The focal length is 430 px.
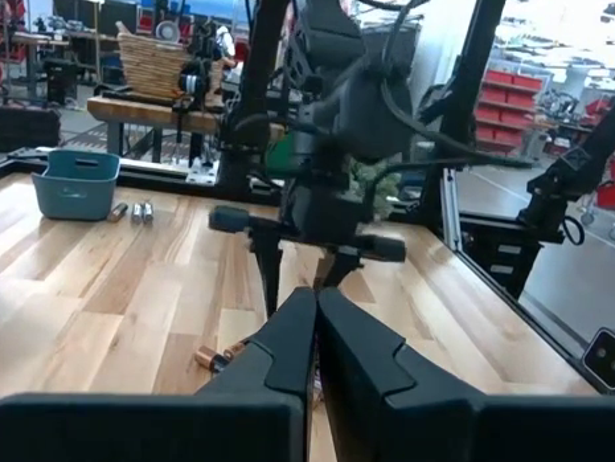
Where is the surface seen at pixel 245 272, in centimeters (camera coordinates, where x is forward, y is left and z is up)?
(52.0, 7.6, -5.0)

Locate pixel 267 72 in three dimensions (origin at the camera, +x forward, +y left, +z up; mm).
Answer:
(647, 61, 240)

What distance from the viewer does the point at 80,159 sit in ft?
2.078

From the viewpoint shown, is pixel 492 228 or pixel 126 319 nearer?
pixel 126 319

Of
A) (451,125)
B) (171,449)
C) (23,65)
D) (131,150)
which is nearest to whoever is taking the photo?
(171,449)

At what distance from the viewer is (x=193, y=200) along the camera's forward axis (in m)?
0.717

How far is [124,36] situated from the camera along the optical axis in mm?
1983

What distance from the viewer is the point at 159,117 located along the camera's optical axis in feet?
5.527

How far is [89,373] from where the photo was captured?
0.317 m

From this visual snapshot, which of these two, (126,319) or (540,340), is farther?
(540,340)

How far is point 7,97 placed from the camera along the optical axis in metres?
4.262

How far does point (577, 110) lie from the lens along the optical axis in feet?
15.203

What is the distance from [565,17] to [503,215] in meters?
4.632

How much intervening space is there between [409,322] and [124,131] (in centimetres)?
171.2

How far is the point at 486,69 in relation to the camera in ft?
2.353

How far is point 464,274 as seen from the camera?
64.0cm

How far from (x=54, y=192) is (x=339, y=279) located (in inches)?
15.40

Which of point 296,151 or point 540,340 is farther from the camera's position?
point 540,340

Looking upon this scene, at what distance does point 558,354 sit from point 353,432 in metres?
0.498

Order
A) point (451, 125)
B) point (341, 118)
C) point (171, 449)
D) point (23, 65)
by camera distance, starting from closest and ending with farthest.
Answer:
point (171, 449), point (341, 118), point (451, 125), point (23, 65)

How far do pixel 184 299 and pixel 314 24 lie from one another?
299 millimetres

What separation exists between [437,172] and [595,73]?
4850mm

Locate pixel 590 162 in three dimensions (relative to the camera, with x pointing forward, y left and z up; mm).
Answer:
(812, -516, 126)
